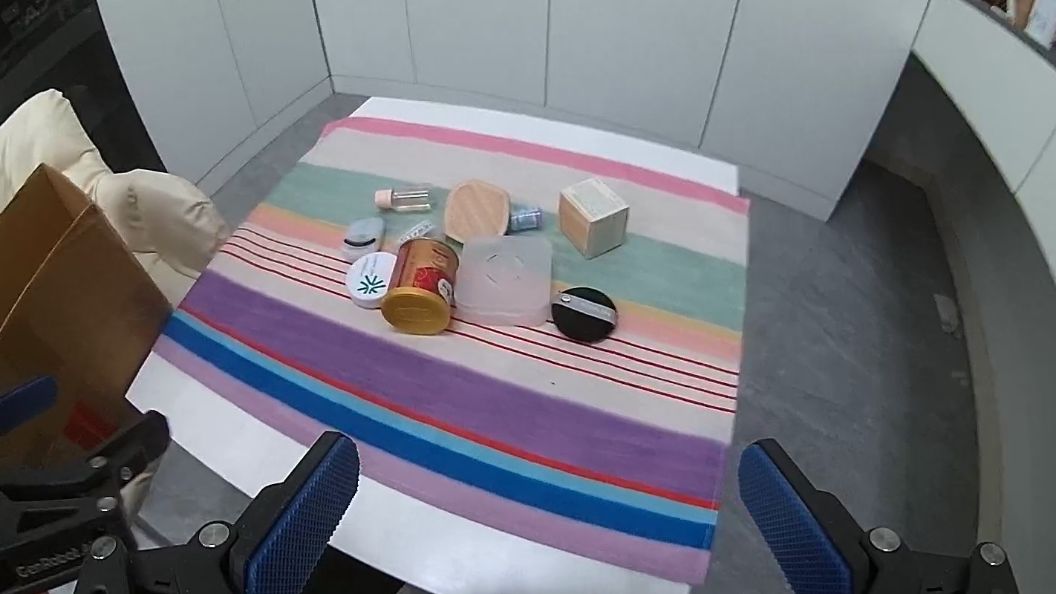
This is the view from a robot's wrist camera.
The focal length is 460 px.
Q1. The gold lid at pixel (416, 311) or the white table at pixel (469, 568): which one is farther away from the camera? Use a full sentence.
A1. Of the gold lid at pixel (416, 311) and the white table at pixel (469, 568), the one sitting further away is the gold lid.

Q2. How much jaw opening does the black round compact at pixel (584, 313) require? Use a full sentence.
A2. Edge to edge, the black round compact at pixel (584, 313) spans 5.5 cm.

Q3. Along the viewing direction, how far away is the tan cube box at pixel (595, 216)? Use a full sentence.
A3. The camera sees the tan cube box at pixel (595, 216) at a depth of 39.2 cm.

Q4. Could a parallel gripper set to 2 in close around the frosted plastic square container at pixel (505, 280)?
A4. no

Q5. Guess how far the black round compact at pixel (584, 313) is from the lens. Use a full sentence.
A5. The black round compact at pixel (584, 313) appears at a camera distance of 37.6 cm.

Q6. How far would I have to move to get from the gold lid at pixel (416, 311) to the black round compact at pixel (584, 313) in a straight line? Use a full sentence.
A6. A straight line from the gold lid at pixel (416, 311) to the black round compact at pixel (584, 313) would be 13.5 cm long.

